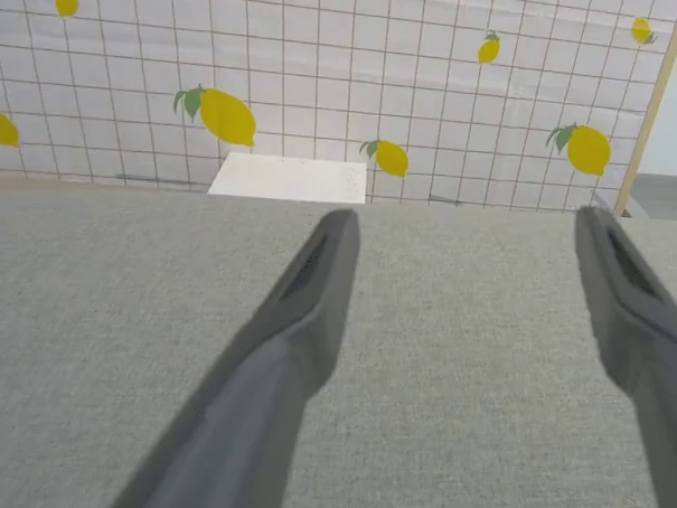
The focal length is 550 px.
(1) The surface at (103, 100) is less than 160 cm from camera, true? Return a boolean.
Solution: true
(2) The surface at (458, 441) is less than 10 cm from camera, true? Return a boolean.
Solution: false
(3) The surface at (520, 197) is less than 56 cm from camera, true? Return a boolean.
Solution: false
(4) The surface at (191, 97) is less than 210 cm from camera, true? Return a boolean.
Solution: true
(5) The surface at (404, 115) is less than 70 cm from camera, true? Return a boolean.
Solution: false
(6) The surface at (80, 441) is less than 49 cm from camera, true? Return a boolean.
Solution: true
